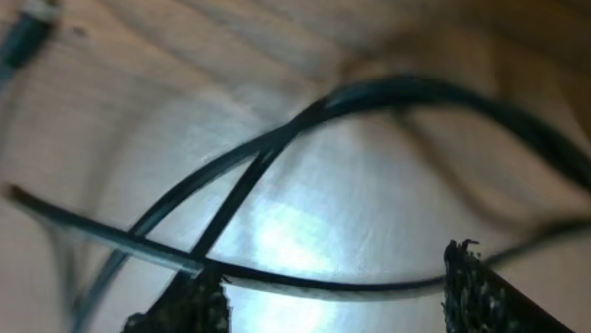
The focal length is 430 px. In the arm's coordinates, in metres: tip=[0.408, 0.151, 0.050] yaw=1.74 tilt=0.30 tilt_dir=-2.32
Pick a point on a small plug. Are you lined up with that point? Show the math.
Small plug: at (29, 33)
Spot straight below the gripper: (353, 212)
Error right in the image ≈ -0.122 m
Error up in the image ≈ 0.062 m
Image right, in the arm's axes = (cos(yaw), sin(yaw)) = (cos(1.74), sin(1.74)) = (-0.168, 0.986)
Image up, in the arm's axes = (-sin(yaw), cos(yaw)) = (-0.986, -0.168)
Move = error right · image right + error up · image up = -0.122 · (-0.168, 0.986) + 0.062 · (-0.986, -0.168) = (-0.041, -0.131) m
New position = tip + move = (0.408, 0.151) + (-0.041, -0.131) = (0.367, 0.020) m
Distance to move = √((-0.041)² + (-0.131)²) = 0.137 m
Lined up (within 0.02 m)? 0.137 ≥ 0.02, so no
